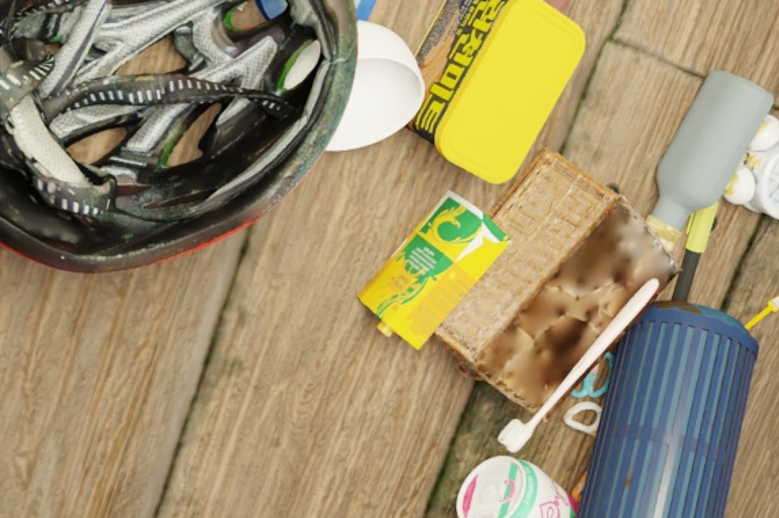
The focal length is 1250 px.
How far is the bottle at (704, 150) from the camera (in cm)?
109.5
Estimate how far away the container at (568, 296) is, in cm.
103.2
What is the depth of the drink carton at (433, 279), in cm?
99.8
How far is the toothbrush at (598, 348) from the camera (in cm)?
99.5
